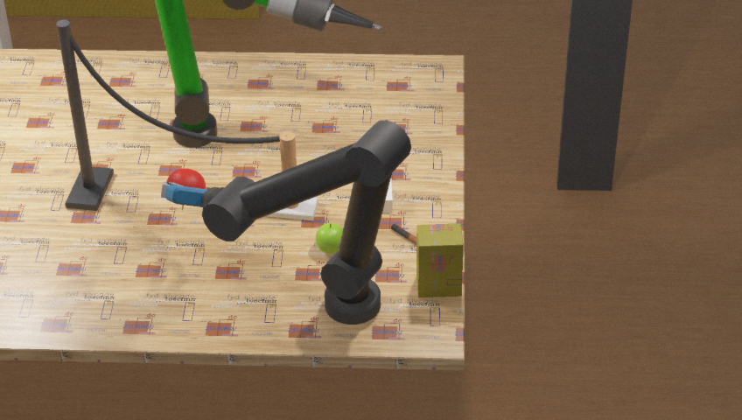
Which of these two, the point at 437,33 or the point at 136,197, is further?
the point at 437,33

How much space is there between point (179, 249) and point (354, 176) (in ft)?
1.796

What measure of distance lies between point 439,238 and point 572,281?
1.471m

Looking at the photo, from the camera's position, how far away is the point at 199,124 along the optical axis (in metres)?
3.340

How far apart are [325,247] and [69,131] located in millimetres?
682

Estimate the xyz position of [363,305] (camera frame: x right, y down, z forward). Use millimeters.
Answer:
(-14, 174, 2938)

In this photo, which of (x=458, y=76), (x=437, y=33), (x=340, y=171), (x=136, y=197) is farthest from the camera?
(x=437, y=33)

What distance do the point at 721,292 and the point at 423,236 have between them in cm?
160.5

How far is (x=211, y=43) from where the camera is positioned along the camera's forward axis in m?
5.211

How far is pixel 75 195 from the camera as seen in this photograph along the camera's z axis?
321.6 cm

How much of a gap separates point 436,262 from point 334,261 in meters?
0.194

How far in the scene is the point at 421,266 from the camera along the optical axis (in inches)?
116.16

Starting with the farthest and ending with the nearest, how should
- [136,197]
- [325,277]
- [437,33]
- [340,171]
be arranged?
1. [437,33]
2. [136,197]
3. [325,277]
4. [340,171]

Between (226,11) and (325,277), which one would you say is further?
(226,11)

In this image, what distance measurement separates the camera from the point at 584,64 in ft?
14.234

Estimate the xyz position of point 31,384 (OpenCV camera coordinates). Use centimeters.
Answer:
(-85.6, 44.0, 407.3)

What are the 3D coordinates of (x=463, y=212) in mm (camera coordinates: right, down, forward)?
(182, 4, 3187)

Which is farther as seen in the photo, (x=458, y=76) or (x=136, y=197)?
(x=458, y=76)

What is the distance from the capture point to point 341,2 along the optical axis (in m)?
5.385

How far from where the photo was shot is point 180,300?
9.857 ft

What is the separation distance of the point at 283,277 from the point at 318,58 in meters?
0.717

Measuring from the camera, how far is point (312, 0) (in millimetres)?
3213

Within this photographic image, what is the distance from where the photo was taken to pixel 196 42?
17.112 ft
